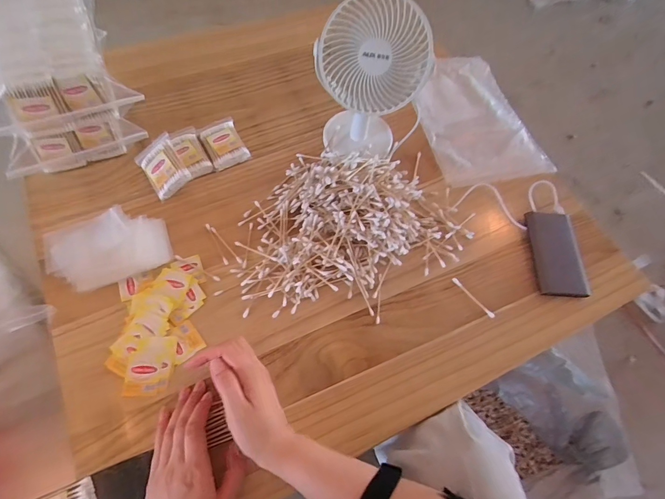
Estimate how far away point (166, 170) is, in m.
0.540
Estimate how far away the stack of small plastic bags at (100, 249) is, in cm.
48.5
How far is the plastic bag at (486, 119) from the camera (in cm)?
66.7
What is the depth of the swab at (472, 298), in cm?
51.4
